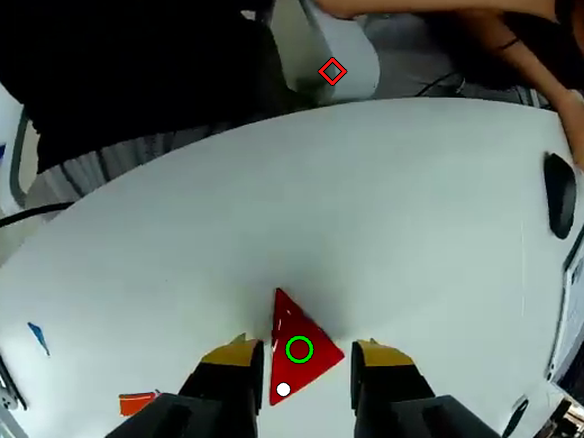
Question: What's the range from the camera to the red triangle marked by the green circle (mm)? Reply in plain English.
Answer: Roughly 120 millimetres from the viewpoint.

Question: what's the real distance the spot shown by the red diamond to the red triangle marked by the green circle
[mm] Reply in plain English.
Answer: They're about 263 millimetres apart.

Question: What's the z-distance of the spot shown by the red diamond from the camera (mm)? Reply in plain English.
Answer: Approximately 224 millimetres.

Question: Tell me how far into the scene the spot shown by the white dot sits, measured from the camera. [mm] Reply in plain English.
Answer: Around 118 millimetres.

